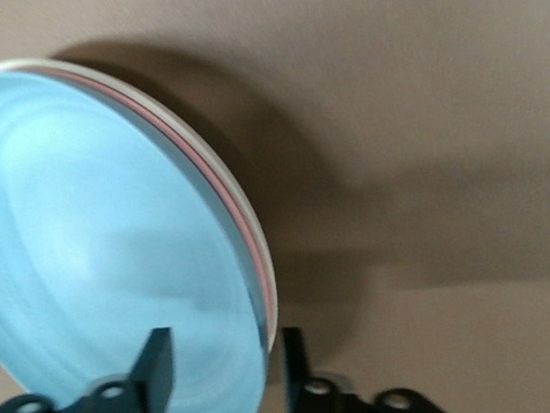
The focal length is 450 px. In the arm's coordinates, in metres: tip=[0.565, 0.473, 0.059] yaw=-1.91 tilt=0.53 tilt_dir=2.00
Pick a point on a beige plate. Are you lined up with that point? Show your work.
Beige plate: pixel (230, 186)
Going straight down, the gripper lands at: (249, 309)
Error right in the picture ≈ -0.005 m
Error up in the picture ≈ 0.057 m
Picture right, in the arm's axes = (cos(yaw), sin(yaw)) = (cos(-1.91), sin(-1.91)) = (-0.333, -0.943)
Picture up, in the arm's axes = (-sin(yaw), cos(yaw)) = (0.943, -0.333)
Move = error right · picture right + error up · picture up = -0.005 · (-0.333, -0.943) + 0.057 · (0.943, -0.333) = (0.055, -0.014) m
Target = tip + move = (0.565, 0.473) + (0.055, -0.014) = (0.620, 0.459) m
Distance to move = √(0.055² + (-0.014)²) = 0.057 m
Lined up (within 0.02 m)? 0.057 ≥ 0.02, so no
